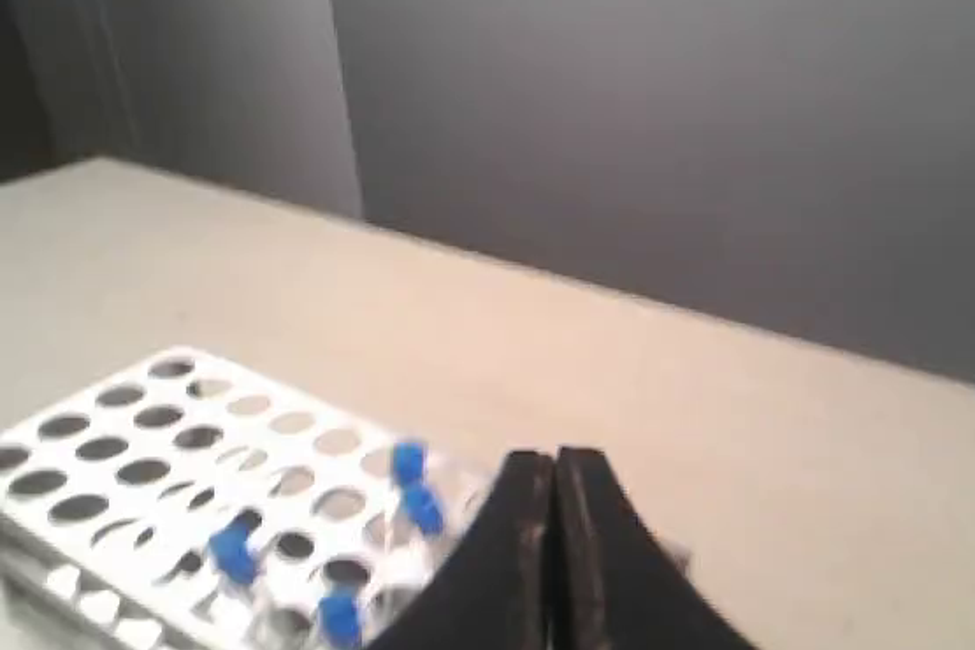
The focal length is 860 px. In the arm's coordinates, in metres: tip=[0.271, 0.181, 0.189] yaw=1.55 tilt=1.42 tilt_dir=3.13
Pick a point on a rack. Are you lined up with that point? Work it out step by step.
Rack: at (106, 424)
Spot straight below the gripper: below the picture
Offset right in the picture ≈ -0.194 m
Offset up in the picture ≈ 0.206 m
Picture right, in the arm's axes = (cos(yaw), sin(yaw)) = (cos(1.55), sin(1.55)) = (0.021, 1.000)
Picture up, in the arm's axes = (-sin(yaw), cos(yaw)) = (-1.000, 0.021)
Move = offset right · picture right + offset up · picture up = -0.194 · (0.021, 1.000) + 0.206 · (-1.000, 0.021) = (-0.210, -0.190) m
Target = tip + move = (0.271, 0.181) + (-0.210, -0.190) = (0.061, -0.009) m
Length of the move = √((-0.210)² + (-0.190)²) = 0.283 m
Lined up (within 0.02 m)? 0.283 ≥ 0.02, so no
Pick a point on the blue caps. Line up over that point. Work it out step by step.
Blue caps: at (408, 461)
Spot straight below the gripper: below the picture
Offset right in the picture ≈ -0.051 m
Offset up in the picture ≈ 0.128 m
Picture right, in the arm's axes = (cos(yaw), sin(yaw)) = (cos(1.55), sin(1.55)) = (0.021, 1.000)
Picture up, in the arm's axes = (-sin(yaw), cos(yaw)) = (-1.000, 0.021)
Move = offset right · picture right + offset up · picture up = -0.051 · (0.021, 1.000) + 0.128 · (-1.000, 0.021) = (-0.129, -0.048) m
Target = tip + move = (0.271, 0.181) + (-0.129, -0.048) = (0.142, 0.133) m
Length of the move = √((-0.129)² + (-0.048)²) = 0.138 m
Lined up before moving (within 0.02 m)? 0.138 ≥ 0.02, so no
